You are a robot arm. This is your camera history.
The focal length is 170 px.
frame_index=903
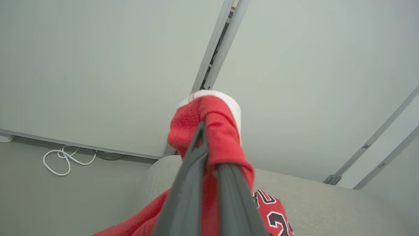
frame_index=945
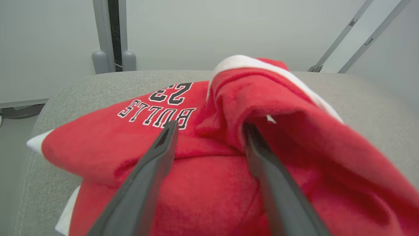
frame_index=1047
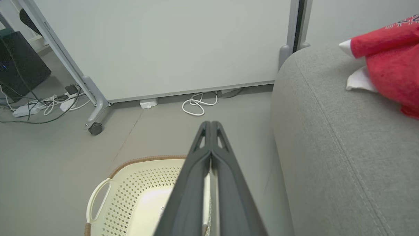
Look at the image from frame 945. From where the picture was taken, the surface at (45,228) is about 138 mm away.
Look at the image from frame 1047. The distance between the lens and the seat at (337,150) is 217 mm.
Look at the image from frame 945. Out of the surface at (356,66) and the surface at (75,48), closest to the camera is the surface at (75,48).
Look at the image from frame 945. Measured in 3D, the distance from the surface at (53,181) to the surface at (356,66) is 1155 mm.
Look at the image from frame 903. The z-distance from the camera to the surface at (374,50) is 656 mm.
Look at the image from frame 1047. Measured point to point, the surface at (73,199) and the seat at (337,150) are 829 mm apart.
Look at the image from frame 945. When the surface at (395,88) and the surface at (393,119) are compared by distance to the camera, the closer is the surface at (393,119).
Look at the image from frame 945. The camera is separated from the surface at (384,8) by 665 mm.
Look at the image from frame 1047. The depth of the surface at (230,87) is 832 mm.
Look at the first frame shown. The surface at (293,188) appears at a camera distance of 571 mm.
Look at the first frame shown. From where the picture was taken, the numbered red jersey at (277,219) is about 266 mm away.
